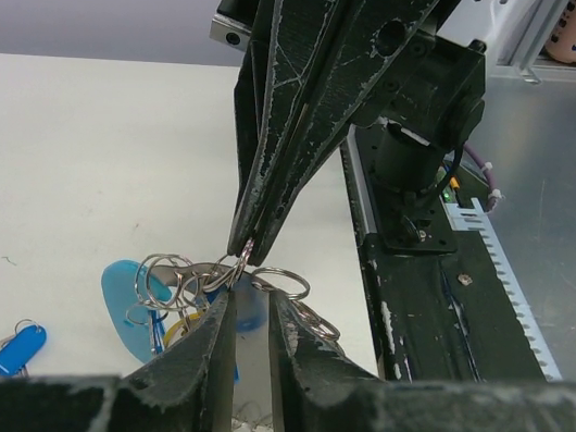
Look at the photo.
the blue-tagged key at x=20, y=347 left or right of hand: left
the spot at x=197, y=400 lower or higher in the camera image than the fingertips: lower
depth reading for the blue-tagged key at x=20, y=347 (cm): 30.4
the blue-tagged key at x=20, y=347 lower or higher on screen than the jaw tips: lower
